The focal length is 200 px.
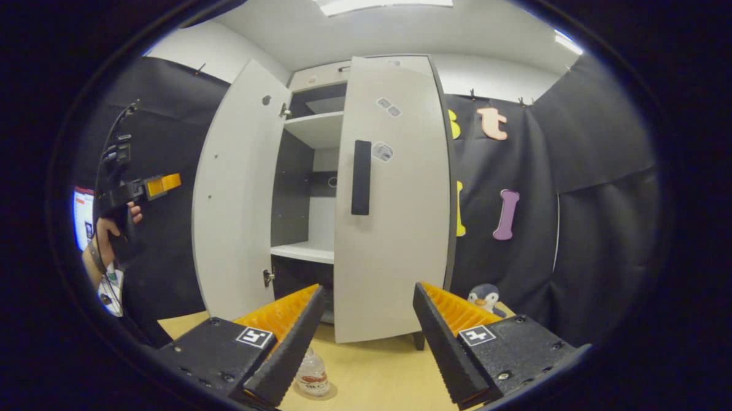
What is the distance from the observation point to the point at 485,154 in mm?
841

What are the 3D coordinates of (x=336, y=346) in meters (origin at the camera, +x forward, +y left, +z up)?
(0.460, 0.091, -0.499)

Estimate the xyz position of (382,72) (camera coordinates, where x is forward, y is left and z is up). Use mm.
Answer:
(397, -44, 390)

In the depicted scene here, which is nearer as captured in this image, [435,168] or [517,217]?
[435,168]

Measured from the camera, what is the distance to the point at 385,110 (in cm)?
37.9

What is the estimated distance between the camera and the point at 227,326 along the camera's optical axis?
61 mm

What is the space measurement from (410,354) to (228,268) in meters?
0.566

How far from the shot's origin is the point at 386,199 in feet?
1.180

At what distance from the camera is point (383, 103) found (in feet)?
1.251

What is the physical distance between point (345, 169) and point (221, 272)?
371 millimetres

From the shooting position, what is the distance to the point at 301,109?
60.6cm

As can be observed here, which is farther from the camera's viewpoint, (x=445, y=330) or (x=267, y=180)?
(x=267, y=180)

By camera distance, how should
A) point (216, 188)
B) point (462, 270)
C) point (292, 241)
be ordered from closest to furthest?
point (216, 188)
point (292, 241)
point (462, 270)

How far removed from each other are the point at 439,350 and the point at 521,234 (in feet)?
3.537

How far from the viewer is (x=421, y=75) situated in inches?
16.61

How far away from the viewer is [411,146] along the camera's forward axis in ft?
1.247

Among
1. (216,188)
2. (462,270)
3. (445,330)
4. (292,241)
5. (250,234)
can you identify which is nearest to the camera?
(445,330)

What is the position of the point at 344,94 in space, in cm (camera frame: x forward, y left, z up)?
(56.2, 7.1, 42.7)

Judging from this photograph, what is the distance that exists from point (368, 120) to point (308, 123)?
0.845ft

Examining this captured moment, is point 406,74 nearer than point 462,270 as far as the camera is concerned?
Yes

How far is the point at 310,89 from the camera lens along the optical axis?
20.28 inches

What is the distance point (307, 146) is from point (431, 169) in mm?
540

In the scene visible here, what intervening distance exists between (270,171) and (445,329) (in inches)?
22.27
